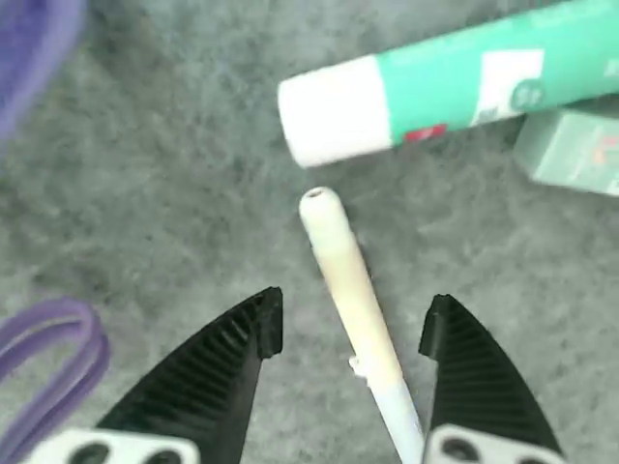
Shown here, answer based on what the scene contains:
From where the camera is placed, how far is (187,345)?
0.335 ft

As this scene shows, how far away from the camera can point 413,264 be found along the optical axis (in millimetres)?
129

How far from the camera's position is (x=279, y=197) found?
0.120 meters

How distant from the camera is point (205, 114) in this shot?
109 millimetres

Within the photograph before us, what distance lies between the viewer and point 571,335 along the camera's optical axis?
140 mm

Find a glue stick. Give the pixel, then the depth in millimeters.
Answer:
[435, 92], 86 millimeters

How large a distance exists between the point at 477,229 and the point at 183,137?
0.083 meters

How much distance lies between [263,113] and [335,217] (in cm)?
3.2

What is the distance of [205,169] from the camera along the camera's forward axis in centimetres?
11.7

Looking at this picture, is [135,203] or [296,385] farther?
[296,385]

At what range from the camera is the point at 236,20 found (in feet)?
0.323

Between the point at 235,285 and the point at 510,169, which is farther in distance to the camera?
the point at 235,285

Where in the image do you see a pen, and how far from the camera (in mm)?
(353, 280), 126 mm

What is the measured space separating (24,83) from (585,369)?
0.186 meters

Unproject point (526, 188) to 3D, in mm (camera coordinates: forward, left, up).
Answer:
(115, -55, 12)

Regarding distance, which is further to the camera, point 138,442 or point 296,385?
point 296,385

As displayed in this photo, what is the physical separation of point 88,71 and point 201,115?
28 millimetres

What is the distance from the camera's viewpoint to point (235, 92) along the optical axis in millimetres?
106

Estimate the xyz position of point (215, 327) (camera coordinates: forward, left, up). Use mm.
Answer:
(109, 26, -24)
